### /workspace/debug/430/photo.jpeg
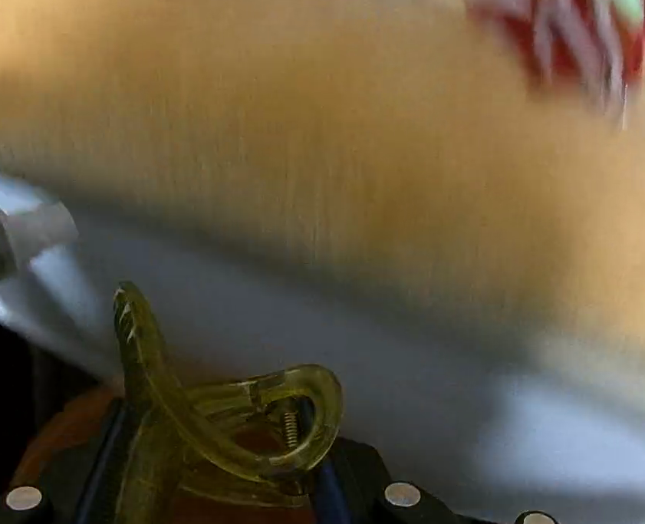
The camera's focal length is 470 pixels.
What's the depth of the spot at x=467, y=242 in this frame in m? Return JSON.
{"value_m": 0.126}
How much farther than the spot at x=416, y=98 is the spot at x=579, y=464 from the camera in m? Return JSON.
{"value_m": 0.101}
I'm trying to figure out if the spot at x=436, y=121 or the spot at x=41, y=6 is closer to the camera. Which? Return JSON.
{"value": "spot at x=436, y=121"}
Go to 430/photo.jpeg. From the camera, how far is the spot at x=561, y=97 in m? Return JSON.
{"value_m": 0.140}
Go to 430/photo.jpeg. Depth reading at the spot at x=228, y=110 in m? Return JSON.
{"value_m": 0.137}
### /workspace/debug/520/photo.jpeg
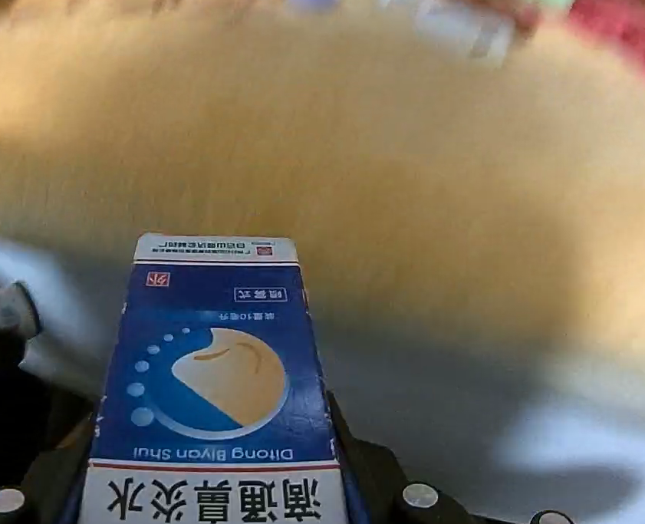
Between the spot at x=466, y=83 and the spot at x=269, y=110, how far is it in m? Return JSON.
{"value_m": 0.094}
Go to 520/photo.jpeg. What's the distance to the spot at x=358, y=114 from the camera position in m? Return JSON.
{"value_m": 0.171}
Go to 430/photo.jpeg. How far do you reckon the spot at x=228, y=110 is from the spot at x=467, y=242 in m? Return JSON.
{"value_m": 0.080}
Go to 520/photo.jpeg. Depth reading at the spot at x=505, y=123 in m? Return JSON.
{"value_m": 0.174}
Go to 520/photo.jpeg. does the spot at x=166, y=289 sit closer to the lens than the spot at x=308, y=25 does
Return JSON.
{"value": true}
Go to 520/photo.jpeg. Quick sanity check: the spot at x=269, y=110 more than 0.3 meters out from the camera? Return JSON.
{"value": false}
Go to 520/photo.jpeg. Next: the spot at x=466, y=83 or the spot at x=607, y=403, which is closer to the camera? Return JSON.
{"value": "spot at x=607, y=403"}
